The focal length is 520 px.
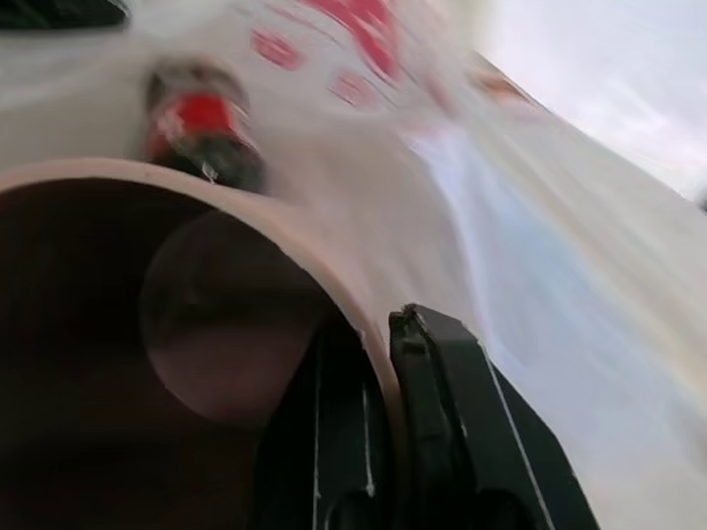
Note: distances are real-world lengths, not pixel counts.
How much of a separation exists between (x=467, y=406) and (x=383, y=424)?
0.034 feet

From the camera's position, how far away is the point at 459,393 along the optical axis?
0.07m

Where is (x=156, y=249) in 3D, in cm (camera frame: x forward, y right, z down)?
(13.3, -5.1, -0.4)

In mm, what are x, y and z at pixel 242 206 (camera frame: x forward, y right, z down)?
(66, -14, -7)

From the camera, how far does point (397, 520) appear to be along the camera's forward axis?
0.07 meters

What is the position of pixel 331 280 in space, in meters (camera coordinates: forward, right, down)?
(0.067, -0.003, 0.002)

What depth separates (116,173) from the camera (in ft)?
0.20

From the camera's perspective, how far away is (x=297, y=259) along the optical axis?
0.07 meters

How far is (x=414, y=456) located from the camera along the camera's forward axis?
0.06 metres

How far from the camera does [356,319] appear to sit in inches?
2.68

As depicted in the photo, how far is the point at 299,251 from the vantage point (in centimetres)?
6.6

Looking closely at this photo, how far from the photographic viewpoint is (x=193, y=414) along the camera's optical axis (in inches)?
5.40

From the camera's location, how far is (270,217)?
0.07m
